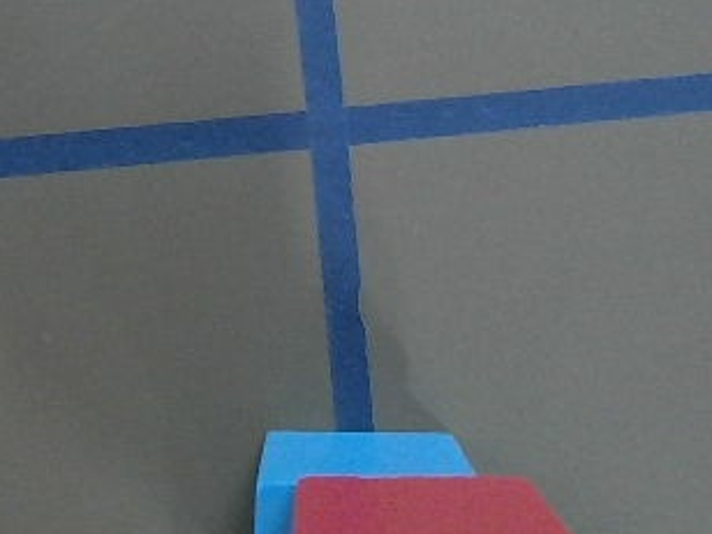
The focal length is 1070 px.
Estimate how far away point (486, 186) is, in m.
0.279
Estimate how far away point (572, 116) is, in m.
0.280
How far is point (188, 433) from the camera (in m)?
0.274
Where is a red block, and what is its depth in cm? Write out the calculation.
Pixel: (364, 528)
Edge pixels: (295, 527), (570, 532)
Span in the image = √((570 - 295)² + (532 - 527)²) = 275 px
Real span ≈ 4.8 cm
Distance from the camera = focal length · real span / span in the image = 1070 · 4.8 / 275 = 18.7 cm
